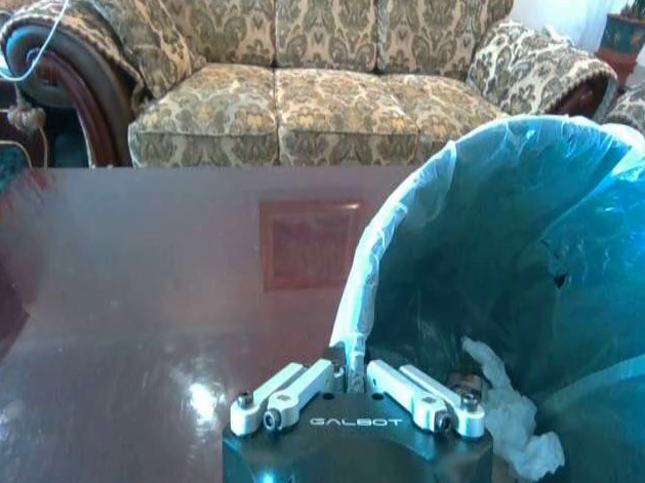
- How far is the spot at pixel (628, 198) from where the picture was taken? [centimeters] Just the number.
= 22.7
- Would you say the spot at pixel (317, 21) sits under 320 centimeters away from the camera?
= Yes.
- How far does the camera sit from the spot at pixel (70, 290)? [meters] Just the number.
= 0.559
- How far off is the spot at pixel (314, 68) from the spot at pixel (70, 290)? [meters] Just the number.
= 1.366
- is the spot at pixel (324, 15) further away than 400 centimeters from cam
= No.
